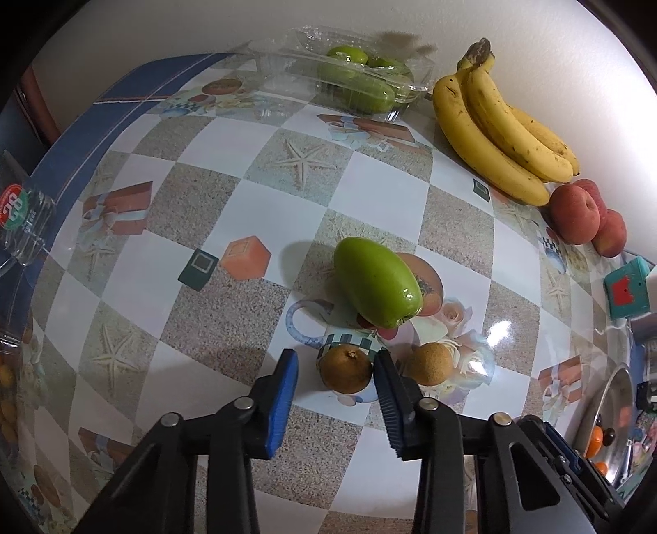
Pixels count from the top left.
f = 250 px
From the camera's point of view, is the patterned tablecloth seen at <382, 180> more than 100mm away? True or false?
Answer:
True
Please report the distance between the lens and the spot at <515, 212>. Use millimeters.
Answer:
197
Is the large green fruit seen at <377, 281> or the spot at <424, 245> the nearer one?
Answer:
large green fruit seen at <377, 281>
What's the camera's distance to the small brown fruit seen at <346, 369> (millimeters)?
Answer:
118
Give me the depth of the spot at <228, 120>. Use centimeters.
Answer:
17.7
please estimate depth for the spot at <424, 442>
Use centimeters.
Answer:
6.4
